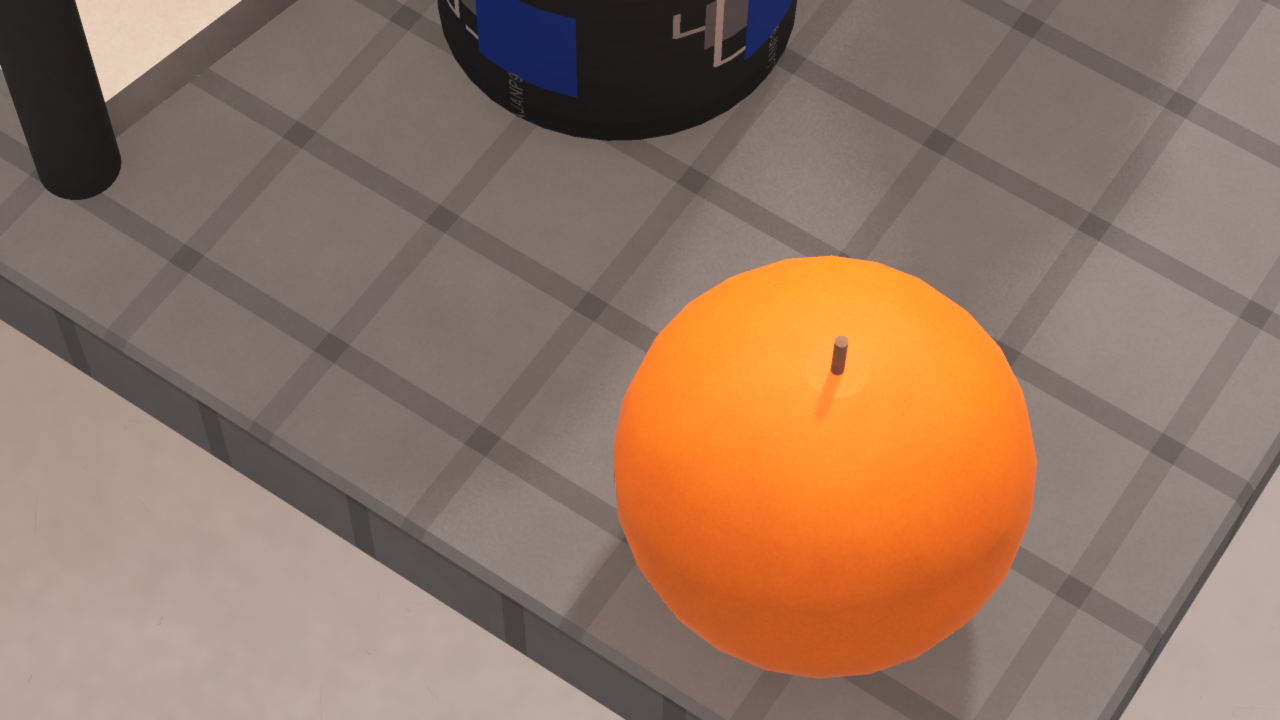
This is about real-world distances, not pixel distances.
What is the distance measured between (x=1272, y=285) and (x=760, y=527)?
16.3 centimetres

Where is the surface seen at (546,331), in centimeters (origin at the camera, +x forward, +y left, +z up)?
(56.5, 2.0, 0.6)

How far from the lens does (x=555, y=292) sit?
0.570m

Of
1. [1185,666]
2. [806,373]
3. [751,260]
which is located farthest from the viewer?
[1185,666]

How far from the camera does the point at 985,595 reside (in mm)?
492

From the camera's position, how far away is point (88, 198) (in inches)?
22.88

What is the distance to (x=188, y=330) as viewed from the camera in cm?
56.4

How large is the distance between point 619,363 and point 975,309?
79 mm

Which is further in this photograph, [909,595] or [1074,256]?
[1074,256]

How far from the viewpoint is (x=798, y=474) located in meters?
0.467

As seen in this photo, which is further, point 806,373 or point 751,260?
point 751,260

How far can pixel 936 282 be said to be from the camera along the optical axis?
1.876 ft

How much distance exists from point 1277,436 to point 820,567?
0.442 feet

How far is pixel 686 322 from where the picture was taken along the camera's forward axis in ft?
1.619

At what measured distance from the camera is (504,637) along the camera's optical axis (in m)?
0.556

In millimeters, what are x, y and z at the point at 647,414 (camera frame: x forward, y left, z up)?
(487, -1, -10)

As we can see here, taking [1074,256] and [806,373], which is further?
[1074,256]

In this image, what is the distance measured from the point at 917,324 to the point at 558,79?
0.399 ft

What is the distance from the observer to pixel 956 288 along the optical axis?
0.571 meters

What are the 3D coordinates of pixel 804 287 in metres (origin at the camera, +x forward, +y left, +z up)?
(0.487, -0.031, 0.014)

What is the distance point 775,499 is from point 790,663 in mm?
39

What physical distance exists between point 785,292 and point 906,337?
0.025m

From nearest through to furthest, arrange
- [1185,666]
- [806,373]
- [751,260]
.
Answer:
1. [806,373]
2. [751,260]
3. [1185,666]
